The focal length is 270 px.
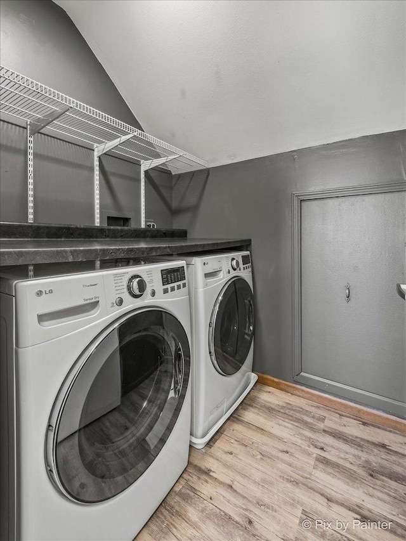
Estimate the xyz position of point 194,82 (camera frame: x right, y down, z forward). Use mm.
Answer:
(-52, -1142, 1643)

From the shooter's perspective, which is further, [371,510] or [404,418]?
[404,418]

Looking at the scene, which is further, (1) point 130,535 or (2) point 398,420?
(2) point 398,420

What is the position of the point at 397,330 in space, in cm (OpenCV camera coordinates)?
(115, 36, 160)

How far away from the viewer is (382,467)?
51.4 inches

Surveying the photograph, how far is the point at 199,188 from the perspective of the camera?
2293 mm

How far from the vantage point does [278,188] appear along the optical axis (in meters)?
1.91

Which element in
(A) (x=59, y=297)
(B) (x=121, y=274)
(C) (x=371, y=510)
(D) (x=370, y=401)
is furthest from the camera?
(D) (x=370, y=401)

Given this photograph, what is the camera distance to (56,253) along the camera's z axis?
0.72 m

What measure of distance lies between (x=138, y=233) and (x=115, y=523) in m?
1.45

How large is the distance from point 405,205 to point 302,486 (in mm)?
1531

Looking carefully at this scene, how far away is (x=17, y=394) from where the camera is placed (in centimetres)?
64

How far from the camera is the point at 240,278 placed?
1.69 meters

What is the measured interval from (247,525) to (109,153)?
6.96 ft

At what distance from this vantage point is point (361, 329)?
1704 mm

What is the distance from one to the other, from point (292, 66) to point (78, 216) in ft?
4.80

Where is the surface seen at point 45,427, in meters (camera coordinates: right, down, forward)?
(-0.39, 0.39, 0.66)

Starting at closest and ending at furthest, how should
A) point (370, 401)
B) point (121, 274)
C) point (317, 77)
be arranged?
point (121, 274)
point (317, 77)
point (370, 401)

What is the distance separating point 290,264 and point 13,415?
1692 mm

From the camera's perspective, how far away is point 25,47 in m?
1.40

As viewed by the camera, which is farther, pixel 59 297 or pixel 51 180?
pixel 51 180

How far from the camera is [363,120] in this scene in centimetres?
153

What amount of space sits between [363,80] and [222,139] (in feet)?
2.89
